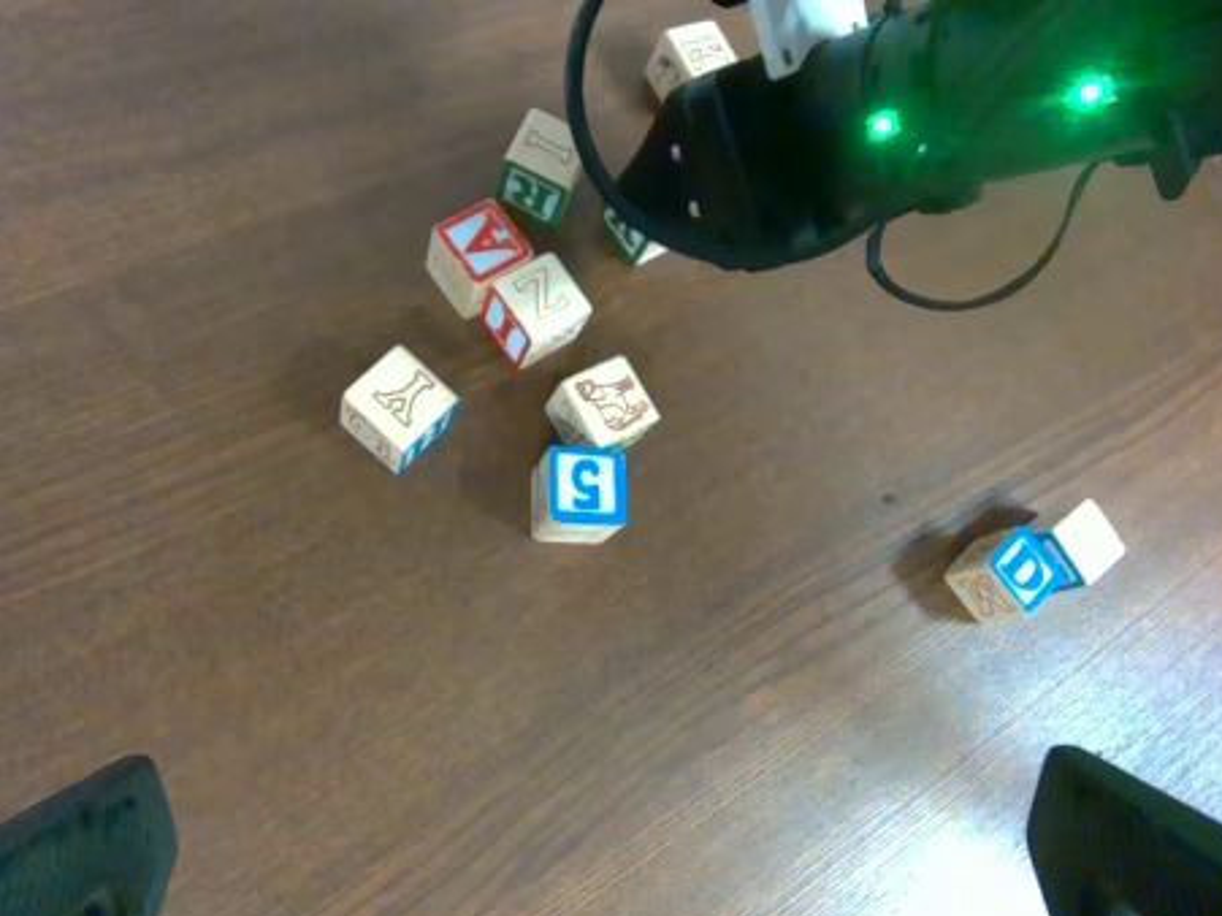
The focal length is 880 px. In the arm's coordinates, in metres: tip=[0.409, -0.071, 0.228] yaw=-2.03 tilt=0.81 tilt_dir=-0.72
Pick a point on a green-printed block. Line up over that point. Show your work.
Green-printed block: at (529, 191)
Spot straight below the gripper: (426, 784)
Gap right in the image ≈ 0.025 m
Gap up in the image ≈ 0.239 m
Image right, in the arm's axes = (cos(yaw), sin(yaw)) = (cos(-2.03), sin(-2.03)) = (-0.443, -0.896)
Image up, in the arm's axes = (-sin(yaw), cos(yaw)) = (0.896, -0.443)
Move = gap right * image right + gap up * image up = 0.025 * (-0.443, -0.896) + 0.239 * (0.896, -0.443) = (0.203, -0.128) m
Goal = tip + move = (0.409, -0.071) + (0.203, -0.128) = (0.612, -0.199) m
Length of the move = sqrt(0.203^2 + (-0.128)^2) = 0.240 m
Already lined up (within 0.02 m)? 0.240 >= 0.02, so no
